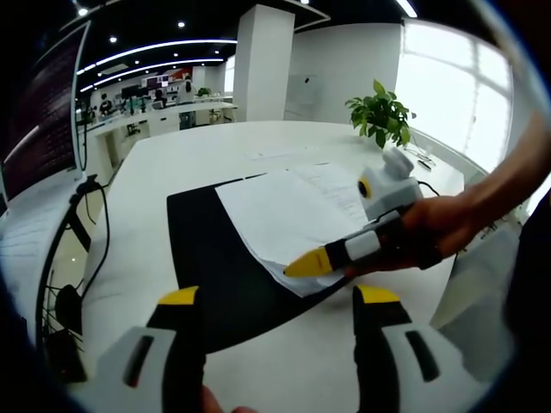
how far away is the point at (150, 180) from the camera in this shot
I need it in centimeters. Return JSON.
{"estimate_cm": 39.9}
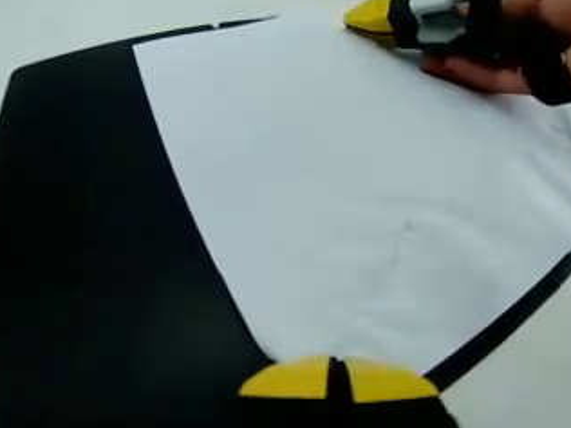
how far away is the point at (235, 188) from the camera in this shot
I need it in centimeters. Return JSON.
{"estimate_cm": 17.7}
